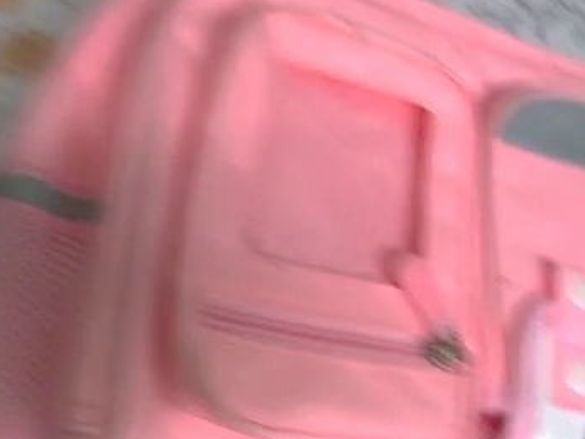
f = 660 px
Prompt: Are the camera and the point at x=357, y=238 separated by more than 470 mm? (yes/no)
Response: No.

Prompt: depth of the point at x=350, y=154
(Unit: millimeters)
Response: 257 mm.

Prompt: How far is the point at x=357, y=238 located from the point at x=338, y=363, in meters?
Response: 0.048 m.

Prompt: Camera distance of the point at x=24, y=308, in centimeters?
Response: 20.6 cm.

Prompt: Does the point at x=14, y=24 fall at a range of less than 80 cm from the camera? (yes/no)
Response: Yes.

